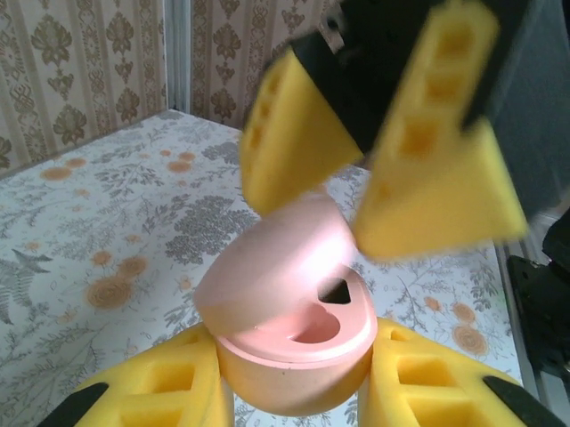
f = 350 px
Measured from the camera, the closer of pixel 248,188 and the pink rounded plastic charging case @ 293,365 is the pink rounded plastic charging case @ 293,365.
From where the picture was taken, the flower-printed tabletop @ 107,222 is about 45.3 centimetres away.
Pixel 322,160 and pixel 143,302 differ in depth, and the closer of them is pixel 322,160.
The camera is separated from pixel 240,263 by 8.2 centimetres.
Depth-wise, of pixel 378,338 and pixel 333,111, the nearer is pixel 378,338.
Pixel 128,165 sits 57.5 centimetres from the camera.
